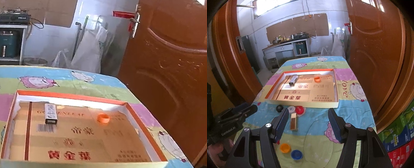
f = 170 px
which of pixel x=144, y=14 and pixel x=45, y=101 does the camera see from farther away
pixel x=144, y=14
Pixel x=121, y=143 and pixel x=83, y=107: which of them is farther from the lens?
pixel x=83, y=107
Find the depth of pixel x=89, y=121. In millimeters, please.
393
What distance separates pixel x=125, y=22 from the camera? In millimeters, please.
1937
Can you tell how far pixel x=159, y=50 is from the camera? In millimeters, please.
932
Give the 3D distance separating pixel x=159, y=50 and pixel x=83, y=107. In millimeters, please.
659
